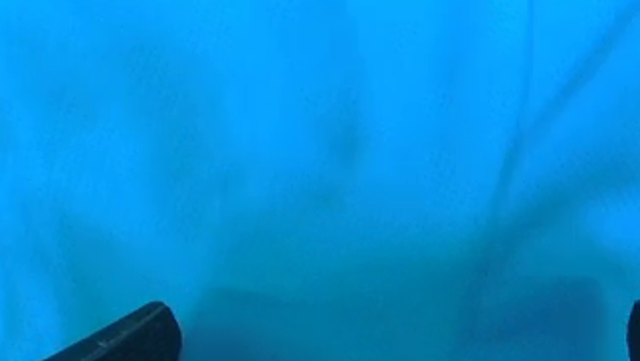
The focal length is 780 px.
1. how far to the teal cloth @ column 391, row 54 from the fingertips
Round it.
Looks like 2in.
